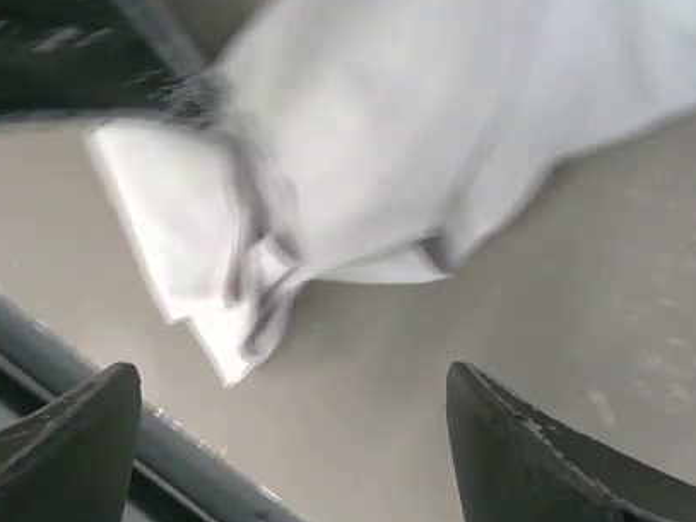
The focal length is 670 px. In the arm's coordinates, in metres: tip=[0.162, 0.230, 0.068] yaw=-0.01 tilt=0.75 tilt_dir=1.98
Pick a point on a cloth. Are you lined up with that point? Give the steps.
Cloth: pixel (512, 23)
Where the gripper would land if lowered straight down: (364, 315)
Offset right in the image ≈ 0.038 m
Offset up in the image ≈ 0.082 m
Image right, in the arm's axes = (cos(yaw), sin(yaw)) = (cos(-0.01), sin(-0.01)) = (1.000, -0.010)
Image up, in the arm's axes = (-sin(yaw), cos(yaw)) = (0.010, 1.000)
Move = offset right × image right + offset up × image up = 0.038 × (1.000, -0.010) + 0.082 × (0.010, 1.000) = (0.039, 0.082) m
Target = tip + move = (0.162, 0.230) + (0.039, 0.082) = (0.201, 0.312) m
Distance to move = √(0.039² + 0.082²) = 0.091 m
Lined up (within 0.02 m)? 0.091 ≥ 0.02, so no
